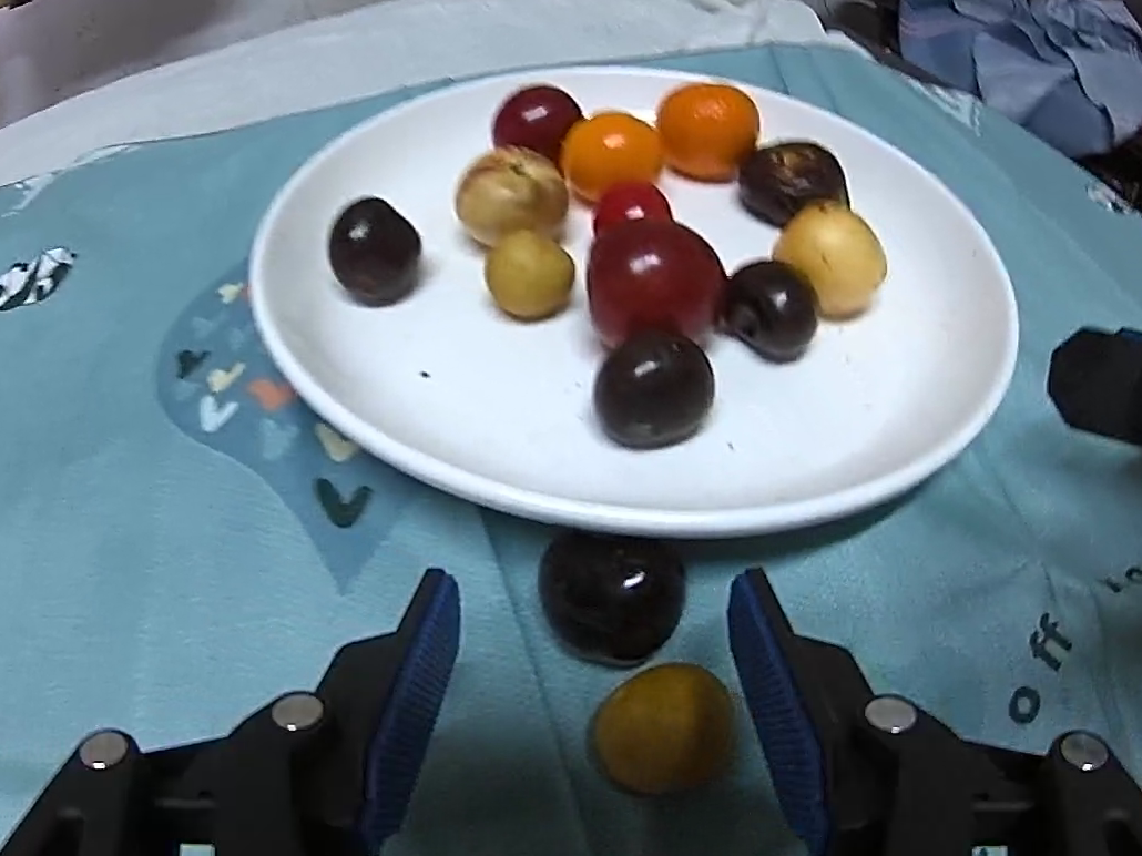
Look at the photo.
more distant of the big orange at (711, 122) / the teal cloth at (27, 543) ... the big orange
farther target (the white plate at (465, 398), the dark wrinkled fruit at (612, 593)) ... the white plate
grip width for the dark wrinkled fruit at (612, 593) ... 3.0 cm
